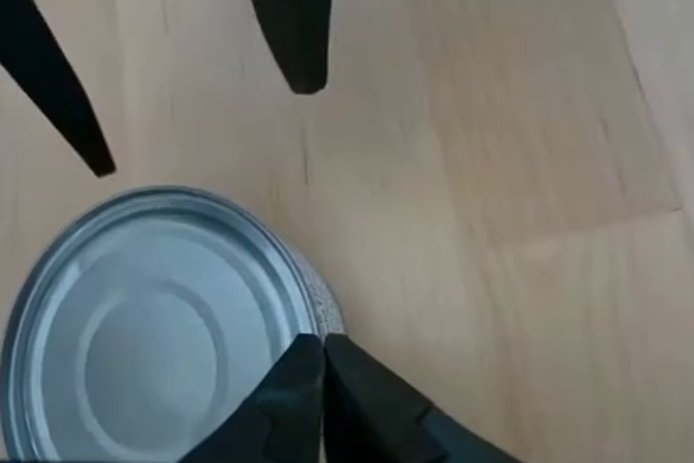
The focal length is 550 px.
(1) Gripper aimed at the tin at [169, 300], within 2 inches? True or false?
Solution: True.
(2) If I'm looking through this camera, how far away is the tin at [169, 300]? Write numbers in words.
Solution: Five inches.
